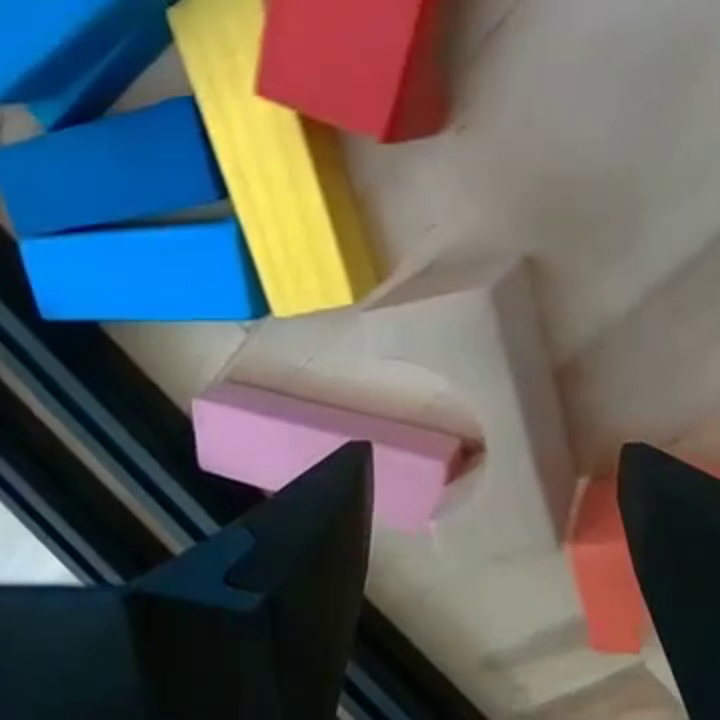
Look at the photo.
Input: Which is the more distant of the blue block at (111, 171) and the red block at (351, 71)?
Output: The blue block.
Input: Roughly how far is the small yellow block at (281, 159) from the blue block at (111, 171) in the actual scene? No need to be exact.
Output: 2 inches.
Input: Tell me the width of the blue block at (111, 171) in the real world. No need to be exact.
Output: 1 inch.
